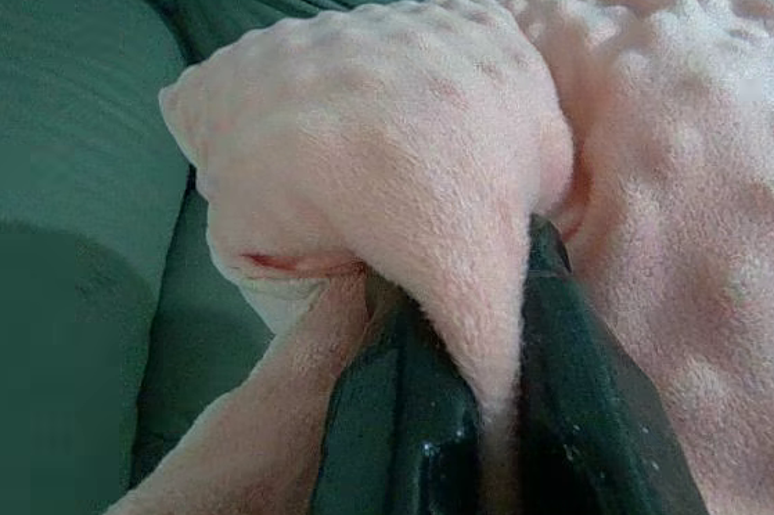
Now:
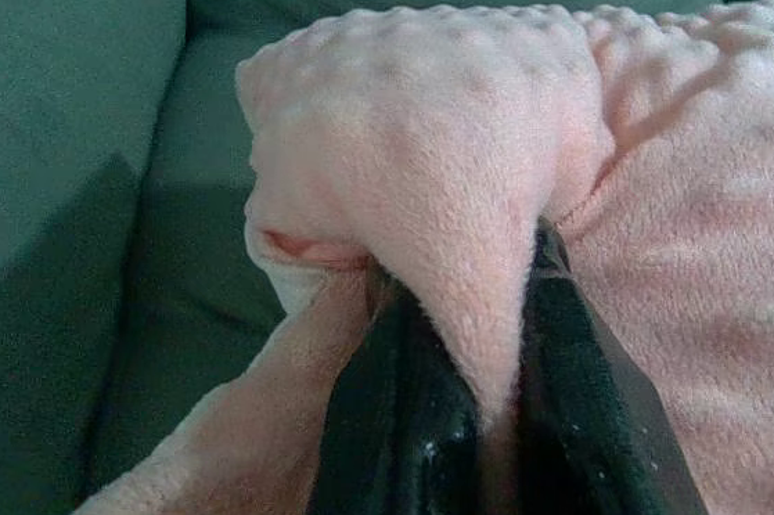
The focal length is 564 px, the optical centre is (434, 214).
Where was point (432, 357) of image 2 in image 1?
on the gripper
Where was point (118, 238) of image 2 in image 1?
[145, 350]
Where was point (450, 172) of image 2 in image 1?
moved
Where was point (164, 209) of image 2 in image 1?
[177, 325]
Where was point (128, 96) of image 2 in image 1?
[155, 236]
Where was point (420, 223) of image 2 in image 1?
moved
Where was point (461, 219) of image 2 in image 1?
moved
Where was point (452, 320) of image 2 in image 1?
moved
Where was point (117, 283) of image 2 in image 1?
[142, 386]
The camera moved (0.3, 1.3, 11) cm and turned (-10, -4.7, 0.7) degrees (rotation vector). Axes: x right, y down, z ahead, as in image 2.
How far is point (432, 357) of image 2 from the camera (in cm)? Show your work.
In image 1: it moves with the camera, so can't triangulate
Depth by eye ≈ 6.2 cm
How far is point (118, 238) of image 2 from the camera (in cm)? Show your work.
In image 1: (145, 350)
Lens distortion: small
With the camera's turn undone = (145, 350) rotated by (10, 4.7, -0.7) degrees = (209, 249)
Shift in x = 209 − 118 = 91 px
Pixels from centre = 209 − 434 = -225 px
Depth = (focal length × move right − pixels from centre × move ahead) ÷ shift = (564 × 0.3 − (-225) × 11) ÷ 91 = (169.2 − (-2475)) ÷ 91 = 2644.2 ÷ 91 = 29.1 cm
